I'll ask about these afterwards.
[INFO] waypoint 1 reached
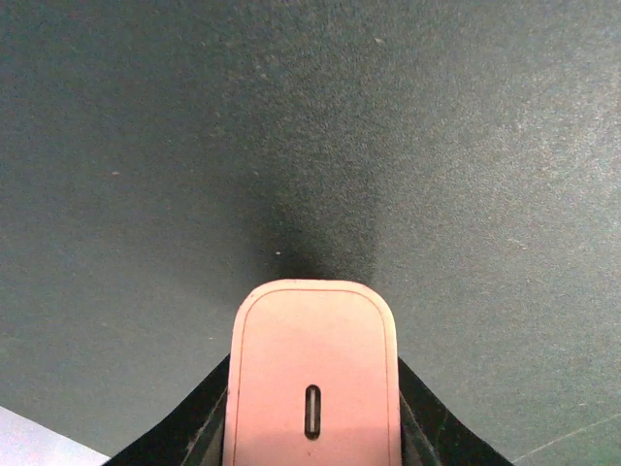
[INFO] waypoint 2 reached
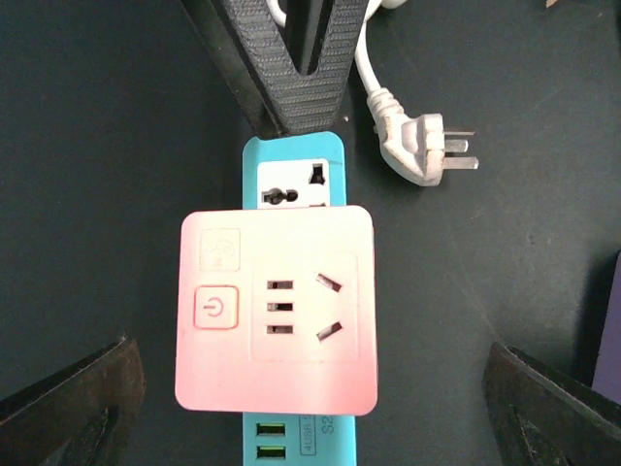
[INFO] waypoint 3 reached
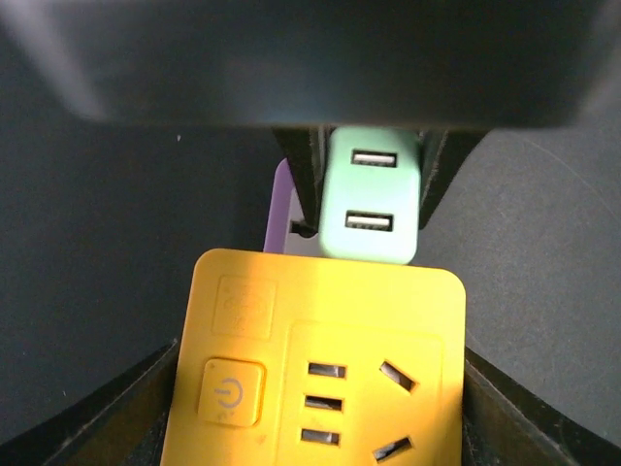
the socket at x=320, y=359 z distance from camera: 76mm
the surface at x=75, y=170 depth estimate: 188mm
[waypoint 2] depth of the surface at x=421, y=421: 186mm
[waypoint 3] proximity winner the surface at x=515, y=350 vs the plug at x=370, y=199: the plug at x=370, y=199
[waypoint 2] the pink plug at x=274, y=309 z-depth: 110mm
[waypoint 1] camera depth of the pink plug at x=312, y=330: 74mm
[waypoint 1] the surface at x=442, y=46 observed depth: 66mm
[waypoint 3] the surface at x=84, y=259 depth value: 177mm
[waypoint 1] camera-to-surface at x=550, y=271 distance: 104mm
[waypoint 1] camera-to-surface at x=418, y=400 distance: 69mm
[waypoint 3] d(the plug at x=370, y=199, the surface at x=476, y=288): 94mm
